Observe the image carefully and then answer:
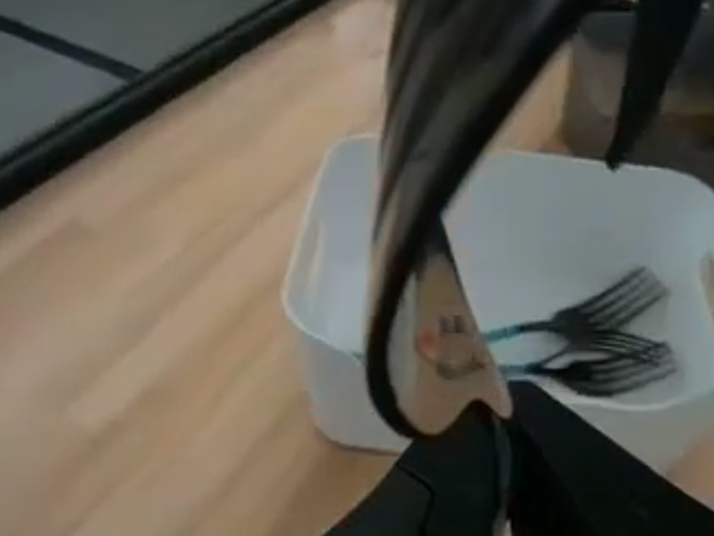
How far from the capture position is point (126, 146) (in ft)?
1.61

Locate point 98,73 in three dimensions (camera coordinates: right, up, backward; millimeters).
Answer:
(-748, 566, -2212)

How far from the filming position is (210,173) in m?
0.47

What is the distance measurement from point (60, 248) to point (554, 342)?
0.28 metres

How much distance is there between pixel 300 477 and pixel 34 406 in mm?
127

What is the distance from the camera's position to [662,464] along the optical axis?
0.31 metres

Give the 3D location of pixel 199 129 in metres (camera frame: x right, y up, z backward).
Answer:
(-0.106, 0.095, -0.511)

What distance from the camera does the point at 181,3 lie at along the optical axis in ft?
8.49

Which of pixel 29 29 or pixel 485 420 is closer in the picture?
pixel 485 420

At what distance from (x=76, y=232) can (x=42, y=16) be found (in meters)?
2.35

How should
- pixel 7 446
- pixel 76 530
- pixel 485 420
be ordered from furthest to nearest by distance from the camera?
1. pixel 7 446
2. pixel 76 530
3. pixel 485 420

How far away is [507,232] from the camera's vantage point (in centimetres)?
38.8

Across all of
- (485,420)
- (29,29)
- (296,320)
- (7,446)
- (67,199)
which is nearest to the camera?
(485,420)

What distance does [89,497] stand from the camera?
1.004 feet

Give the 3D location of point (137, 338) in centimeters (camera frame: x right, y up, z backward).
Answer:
(-10.8, -3.6, -37.1)

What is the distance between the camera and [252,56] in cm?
58.7

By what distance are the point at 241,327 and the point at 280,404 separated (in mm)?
54

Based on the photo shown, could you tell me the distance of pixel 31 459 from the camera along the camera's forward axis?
1.047ft

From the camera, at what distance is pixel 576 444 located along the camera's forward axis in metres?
0.08

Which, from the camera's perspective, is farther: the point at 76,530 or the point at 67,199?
the point at 67,199

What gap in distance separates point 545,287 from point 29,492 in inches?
10.61

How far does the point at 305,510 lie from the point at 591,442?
0.799ft

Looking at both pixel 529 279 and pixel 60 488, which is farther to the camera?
pixel 529 279
